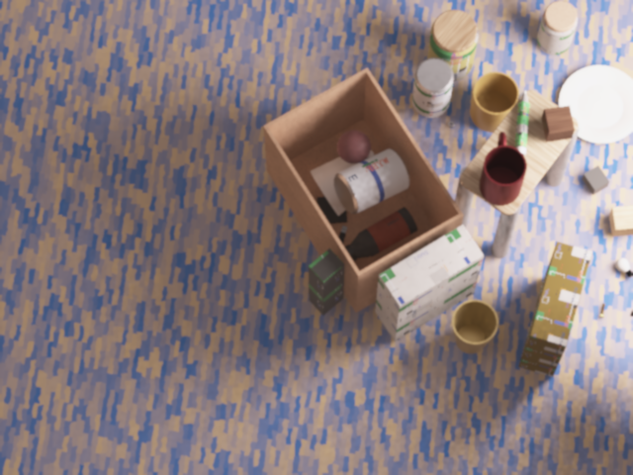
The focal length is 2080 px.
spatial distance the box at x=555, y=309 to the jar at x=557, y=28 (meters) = 0.54
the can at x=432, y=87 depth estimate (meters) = 3.54
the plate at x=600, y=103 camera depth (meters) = 3.66
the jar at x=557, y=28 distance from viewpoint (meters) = 3.59
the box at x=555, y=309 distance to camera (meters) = 3.34
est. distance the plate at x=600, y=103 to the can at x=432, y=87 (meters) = 0.33
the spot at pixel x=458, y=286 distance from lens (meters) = 3.44
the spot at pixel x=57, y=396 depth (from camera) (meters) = 3.51
